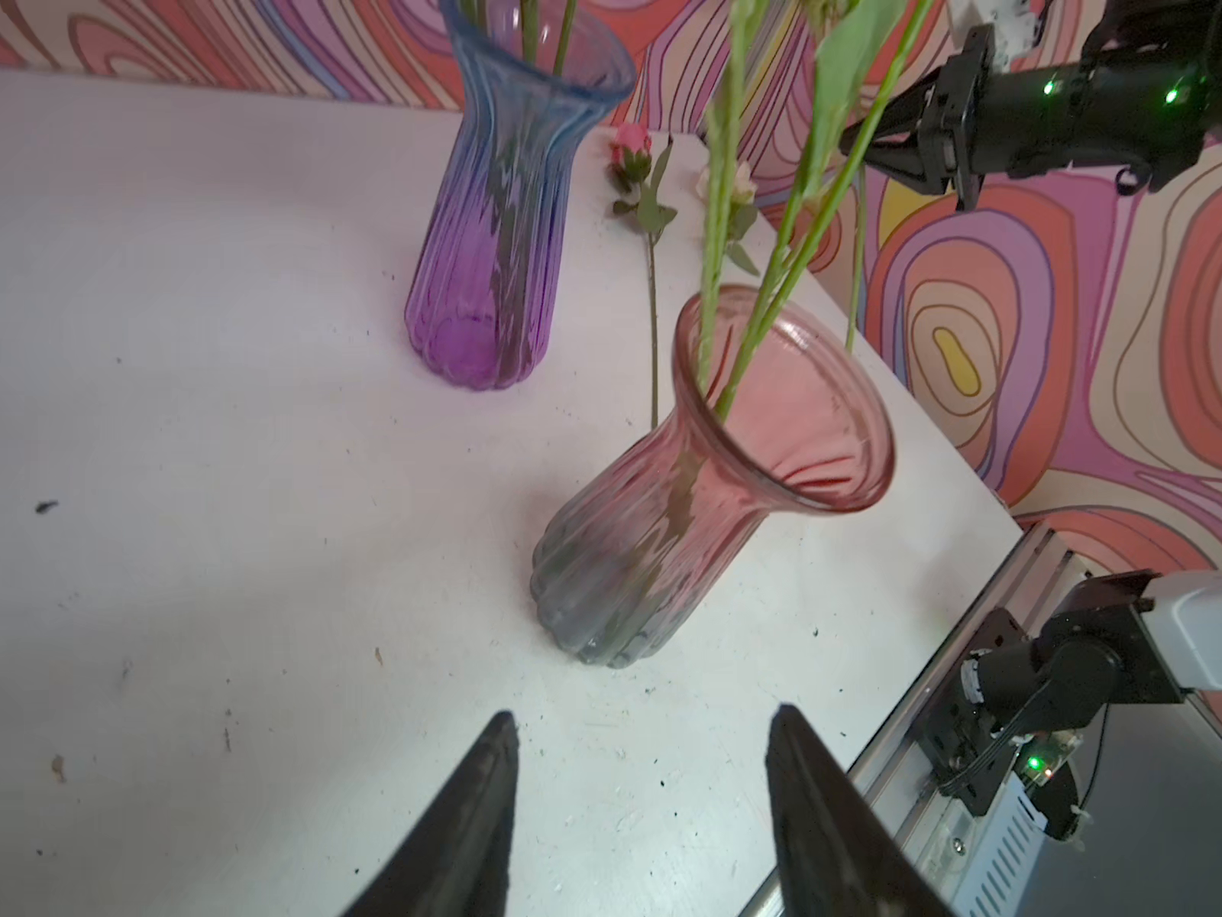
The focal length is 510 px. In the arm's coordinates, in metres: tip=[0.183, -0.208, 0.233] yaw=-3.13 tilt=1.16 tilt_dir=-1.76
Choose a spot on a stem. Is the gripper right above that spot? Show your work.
Stem: pixel (567, 46)
Spot straight below the gripper: (450, 825)
Error right in the image ≈ -0.034 m, after correcting for the viewing angle (in raw pixels, the point is right of the landing spot)
Error up in the image ≈ 0.312 m
Image right, in the arm's axes = (cos(yaw), sin(yaw)) = (cos(-3.13), sin(-3.13)) = (-1.000, -0.012)
Image up, in the arm's axes = (-sin(yaw), cos(yaw)) = (0.012, -1.000)
Move = error right × image right + error up × image up = -0.034 × (-1.000, -0.012) + 0.312 × (0.012, -1.000) = (0.038, -0.312) m
Goal = tip + move = (0.183, -0.208) + (0.038, -0.312) = (0.221, -0.520) m
Distance to move = √(0.038² + (-0.312)²) = 0.314 m
Lined up (within 0.02 m)? 0.314 ≥ 0.02, so no
